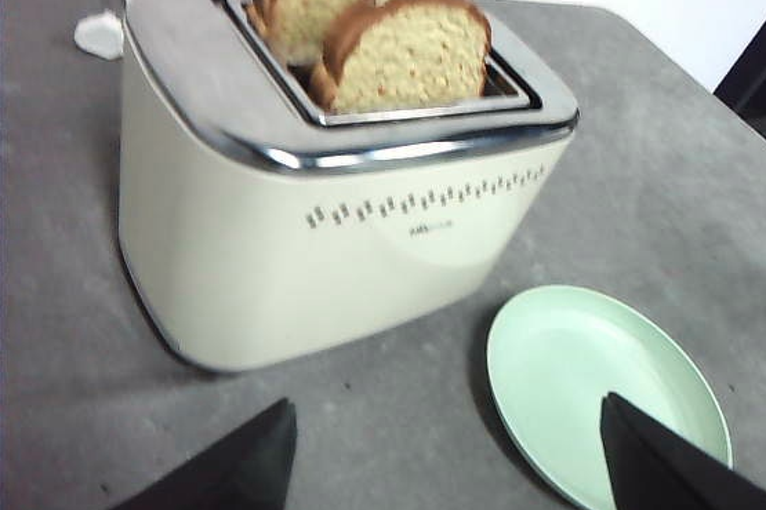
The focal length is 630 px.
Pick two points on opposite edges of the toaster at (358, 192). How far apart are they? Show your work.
True size ≈ 25.1 cm
Edges: (121, 157), (523, 217)
Size in the image = √((523 - 121)² + (217 - 157)²) = 406 px
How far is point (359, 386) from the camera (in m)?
0.420
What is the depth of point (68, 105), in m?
0.497
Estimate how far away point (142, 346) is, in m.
0.383
